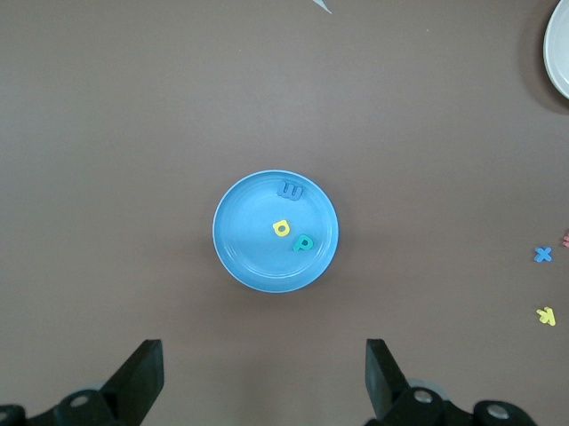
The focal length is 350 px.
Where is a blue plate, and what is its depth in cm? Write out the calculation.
Pixel: (276, 221)
Edge pixels: (231, 187), (319, 275)
Size in the image = sqrt((319 - 231)^2 + (275 - 187)^2) = 124 px
Real size: about 19.8 cm
Distance from the camera = focal length * real size / size in the image = 350 * 19.8 / 124 = 55.9 cm
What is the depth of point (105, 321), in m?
0.595
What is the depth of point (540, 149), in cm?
54.6
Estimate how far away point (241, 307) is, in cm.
59.0
